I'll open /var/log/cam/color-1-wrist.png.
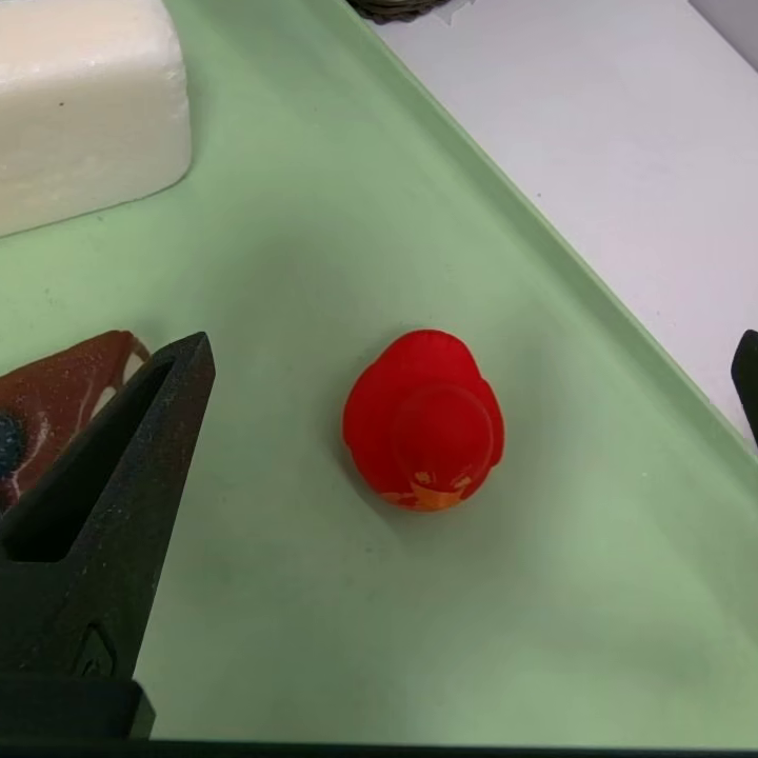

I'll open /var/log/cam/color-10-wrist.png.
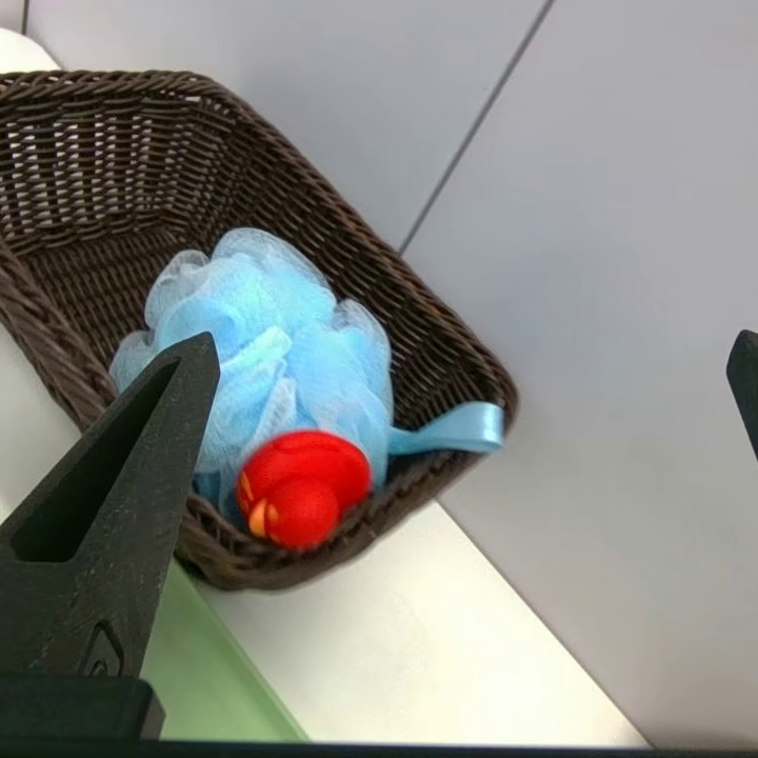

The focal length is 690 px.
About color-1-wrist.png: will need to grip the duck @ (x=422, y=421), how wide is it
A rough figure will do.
To grasp the duck @ (x=422, y=421), the gripper must open about 0.04 m.

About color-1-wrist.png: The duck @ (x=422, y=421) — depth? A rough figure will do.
Measured from the camera, the duck @ (x=422, y=421) is 0.17 m away.

